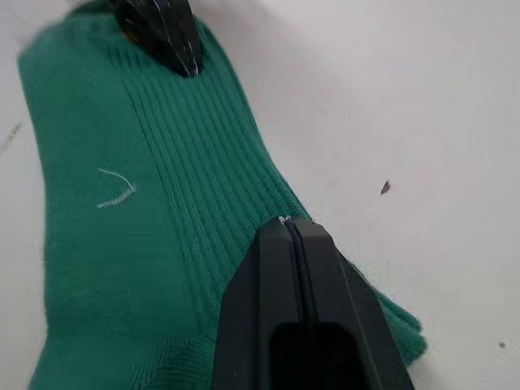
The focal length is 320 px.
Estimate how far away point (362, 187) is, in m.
0.127
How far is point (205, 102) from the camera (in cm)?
13.2
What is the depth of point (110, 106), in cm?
13.3
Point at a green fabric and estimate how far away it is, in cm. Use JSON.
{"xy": [140, 268], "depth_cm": 9.8}
